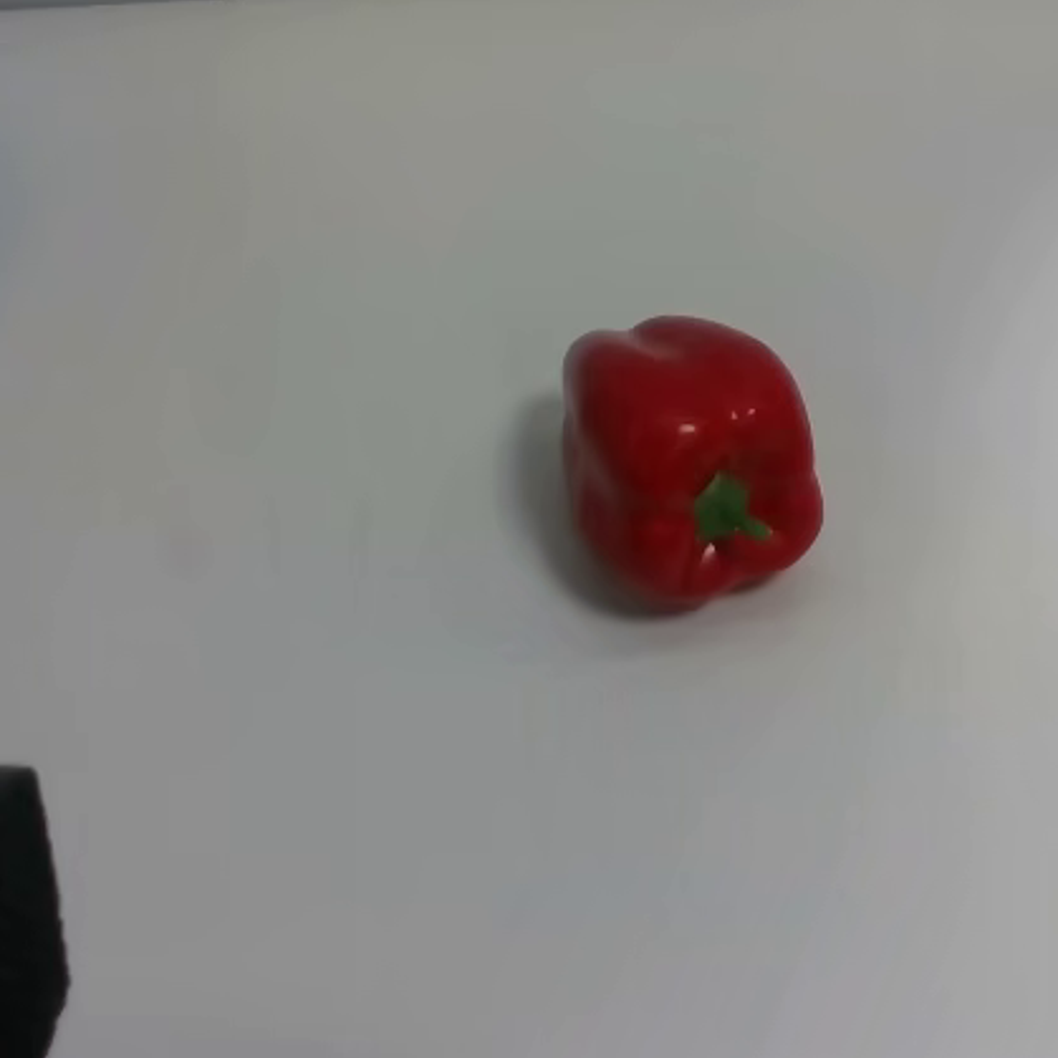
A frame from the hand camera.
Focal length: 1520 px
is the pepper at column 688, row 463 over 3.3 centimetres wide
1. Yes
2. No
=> 1
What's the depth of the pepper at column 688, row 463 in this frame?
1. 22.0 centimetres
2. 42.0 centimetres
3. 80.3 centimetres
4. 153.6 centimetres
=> 2
